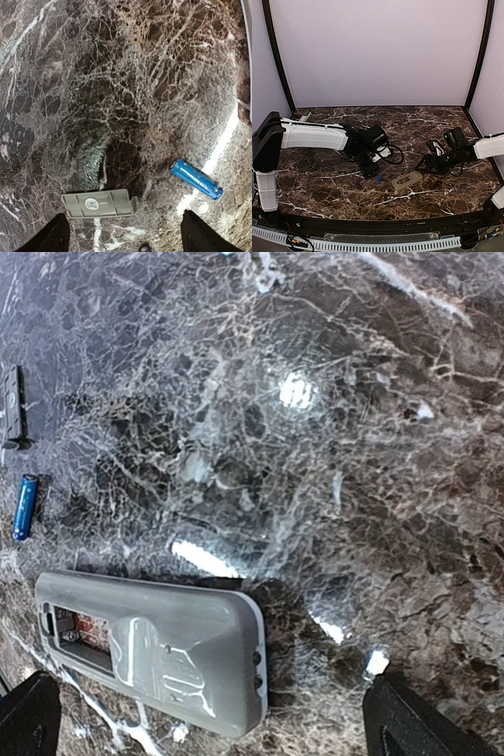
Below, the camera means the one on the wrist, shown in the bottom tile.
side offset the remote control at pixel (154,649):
0.02 meters left
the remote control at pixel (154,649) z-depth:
0.12 meters
